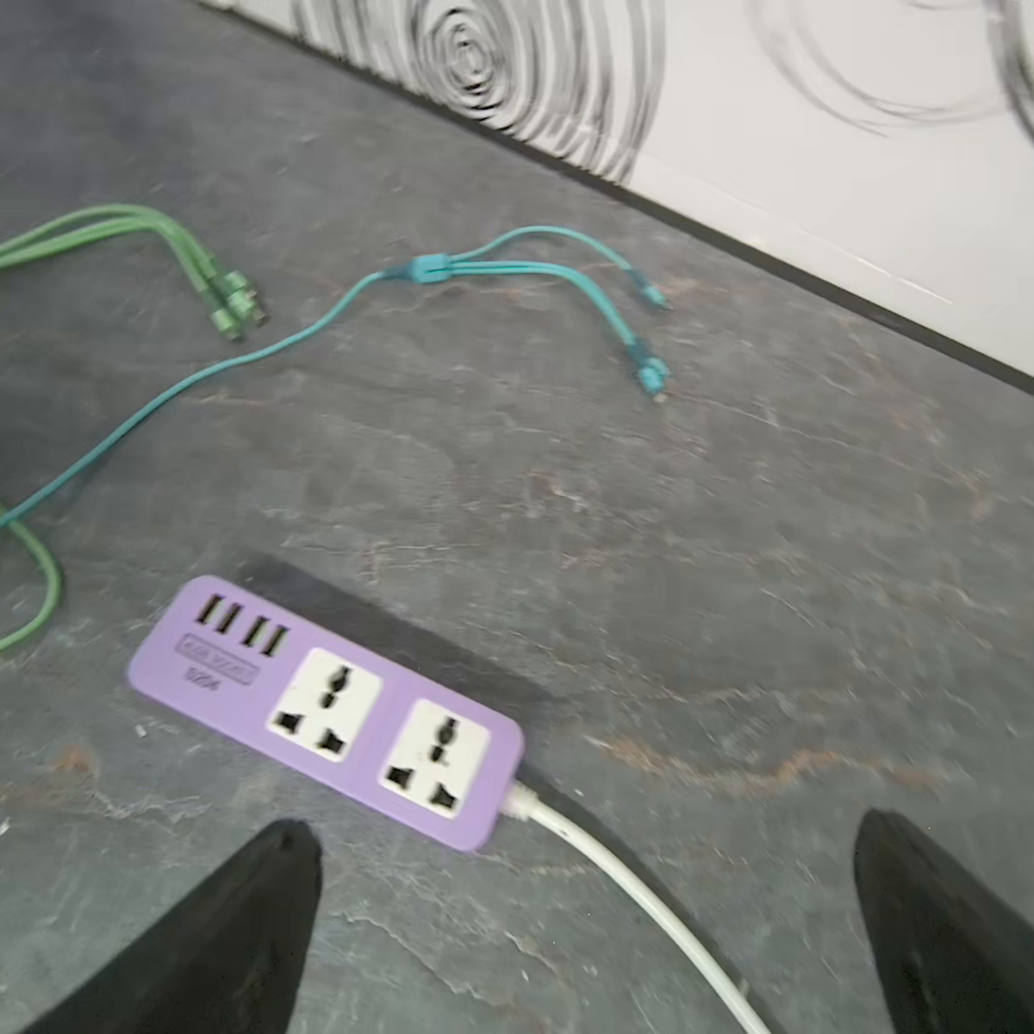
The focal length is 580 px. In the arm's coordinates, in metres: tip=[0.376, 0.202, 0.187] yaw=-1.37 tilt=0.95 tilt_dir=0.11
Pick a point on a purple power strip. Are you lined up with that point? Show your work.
Purple power strip: at (308, 698)
Where the gripper would land if it went straight down: (528, 837)
Gap right in the picture ~ -0.093 m
Gap up in the picture ~ 0.049 m
Picture right, in the arm's axes = (cos(yaw), sin(yaw)) = (cos(-1.37), sin(-1.37)) = (0.199, -0.980)
Picture up, in the arm's axes = (-sin(yaw), cos(yaw)) = (0.980, 0.199)
Move = gap right * picture right + gap up * picture up = -0.093 * (0.199, -0.980) + 0.049 * (0.980, 0.199) = (0.030, 0.101) m
New position = tip + move = (0.376, 0.202) + (0.030, 0.101) = (0.406, 0.303) m
Length of the move = sqrt(0.030**2 + 0.101**2) = 0.105 m
Lined up (within 0.02 m)? 0.105 >= 0.02, so no
